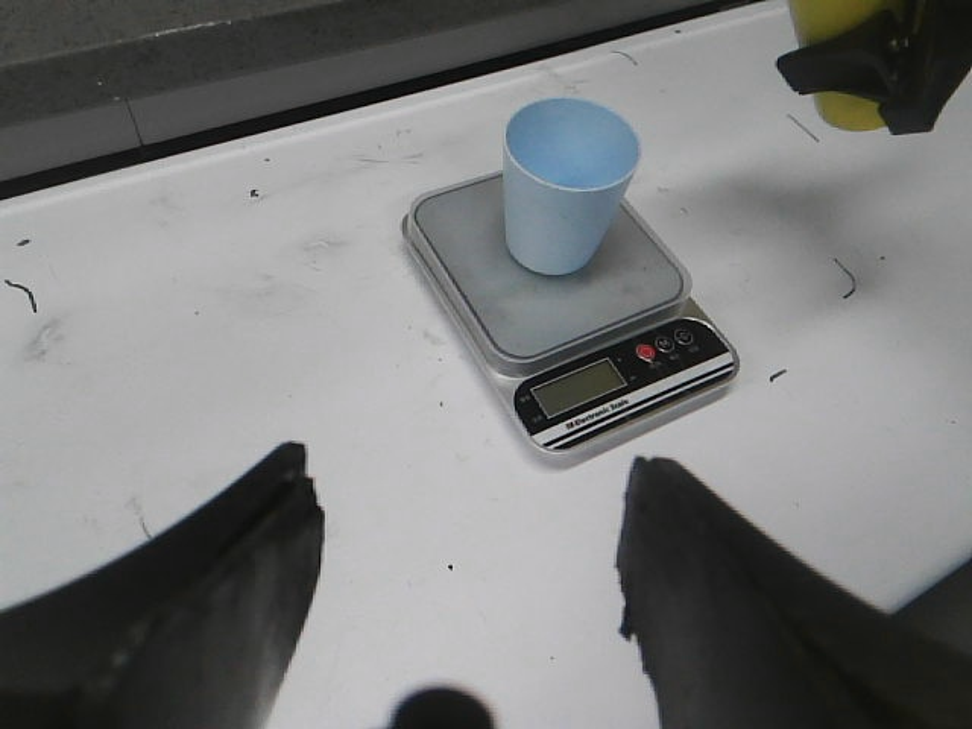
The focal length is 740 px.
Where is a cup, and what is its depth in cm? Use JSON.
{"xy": [571, 152], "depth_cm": 44.3}
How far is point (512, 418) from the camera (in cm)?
41.4
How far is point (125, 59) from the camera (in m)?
0.472
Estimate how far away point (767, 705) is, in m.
0.077
